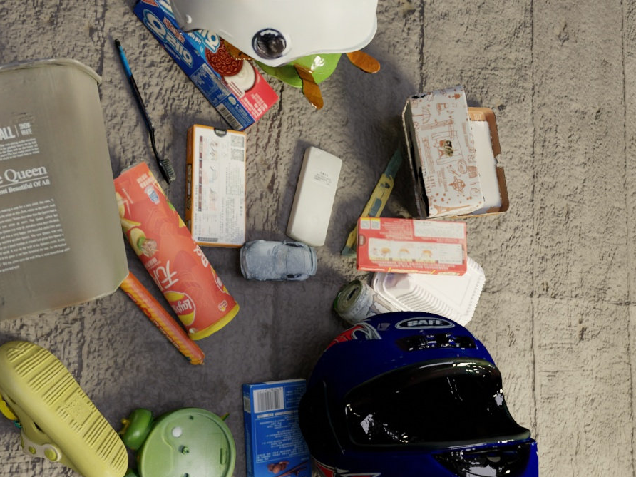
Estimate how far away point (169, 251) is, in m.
0.748
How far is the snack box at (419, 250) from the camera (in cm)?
92.2
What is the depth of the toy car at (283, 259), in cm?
86.2
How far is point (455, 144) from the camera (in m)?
0.932
